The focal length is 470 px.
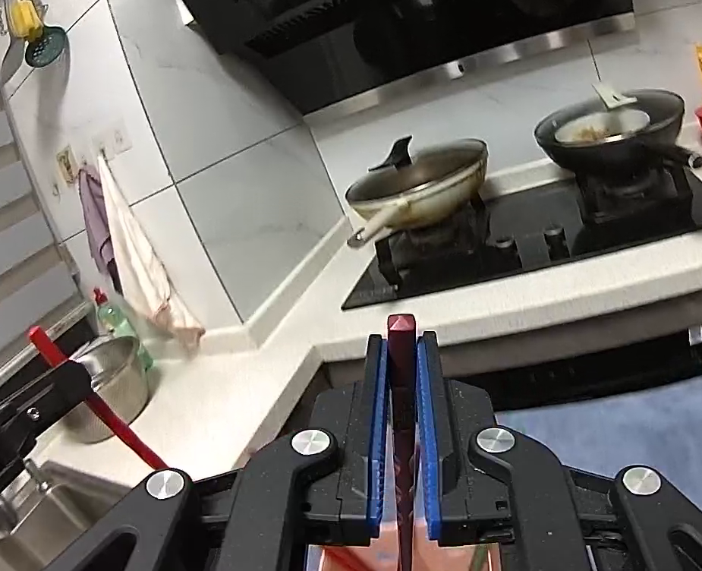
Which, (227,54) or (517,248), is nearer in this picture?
(517,248)

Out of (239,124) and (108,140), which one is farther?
(239,124)

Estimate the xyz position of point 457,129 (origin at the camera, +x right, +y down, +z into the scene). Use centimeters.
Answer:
(27.4, -40.5, 115.6)

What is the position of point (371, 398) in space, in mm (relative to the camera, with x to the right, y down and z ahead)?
(4, 24, 96)

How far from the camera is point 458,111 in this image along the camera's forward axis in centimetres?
113.3

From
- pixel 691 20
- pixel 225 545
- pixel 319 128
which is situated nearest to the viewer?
pixel 225 545

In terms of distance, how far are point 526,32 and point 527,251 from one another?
1.716 ft

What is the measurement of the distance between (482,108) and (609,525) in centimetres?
119.0

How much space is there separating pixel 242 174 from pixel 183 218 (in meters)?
0.210

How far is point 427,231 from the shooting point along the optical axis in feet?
3.321

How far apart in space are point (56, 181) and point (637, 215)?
4.127 ft

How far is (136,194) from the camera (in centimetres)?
85.7

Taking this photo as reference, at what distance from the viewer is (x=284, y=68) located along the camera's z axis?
1065 mm

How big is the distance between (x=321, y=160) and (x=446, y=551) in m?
1.159

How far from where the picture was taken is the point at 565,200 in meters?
0.949

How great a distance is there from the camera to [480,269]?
84.8cm

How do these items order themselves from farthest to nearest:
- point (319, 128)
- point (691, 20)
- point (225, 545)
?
point (319, 128) → point (691, 20) → point (225, 545)

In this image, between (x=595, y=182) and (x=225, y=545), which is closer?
(x=225, y=545)

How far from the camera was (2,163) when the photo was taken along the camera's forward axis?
0.896m

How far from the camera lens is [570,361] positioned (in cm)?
72.3

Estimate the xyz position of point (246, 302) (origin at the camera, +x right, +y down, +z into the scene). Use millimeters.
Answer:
(-213, 37, 942)

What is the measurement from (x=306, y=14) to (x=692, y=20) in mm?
944

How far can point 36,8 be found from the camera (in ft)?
2.331
